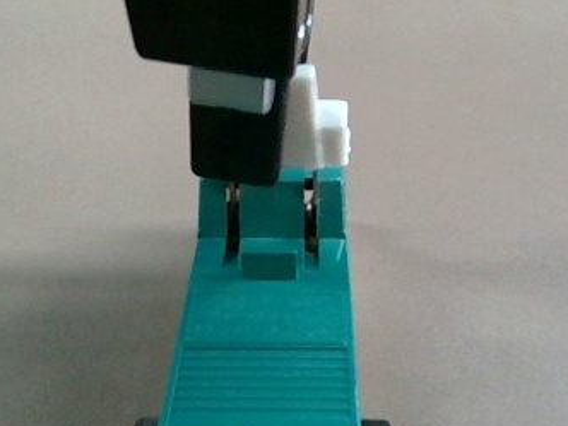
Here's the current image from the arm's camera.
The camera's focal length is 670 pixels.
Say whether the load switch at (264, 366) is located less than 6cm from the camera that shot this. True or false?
false

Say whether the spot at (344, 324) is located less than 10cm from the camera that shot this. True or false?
false

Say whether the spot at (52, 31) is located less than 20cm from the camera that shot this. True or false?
false

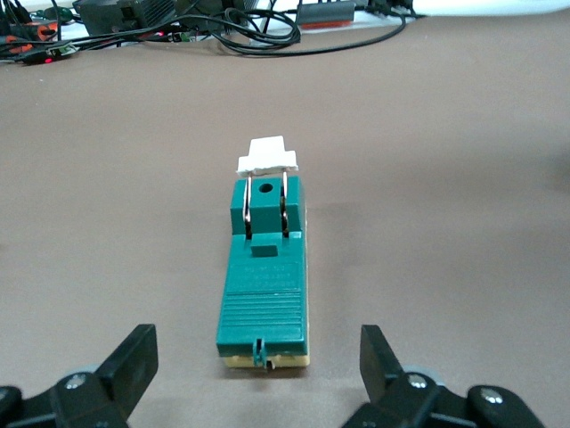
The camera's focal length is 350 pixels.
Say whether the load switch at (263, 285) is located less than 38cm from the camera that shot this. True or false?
true

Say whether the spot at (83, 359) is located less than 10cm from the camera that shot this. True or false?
false

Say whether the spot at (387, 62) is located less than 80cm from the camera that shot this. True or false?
true

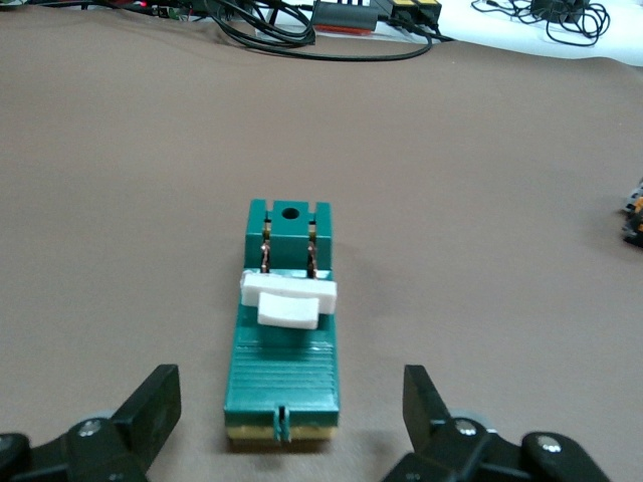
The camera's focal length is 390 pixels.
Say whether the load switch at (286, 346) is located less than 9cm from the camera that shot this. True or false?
false

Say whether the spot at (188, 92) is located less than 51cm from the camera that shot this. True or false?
true

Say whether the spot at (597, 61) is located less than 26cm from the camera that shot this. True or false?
false

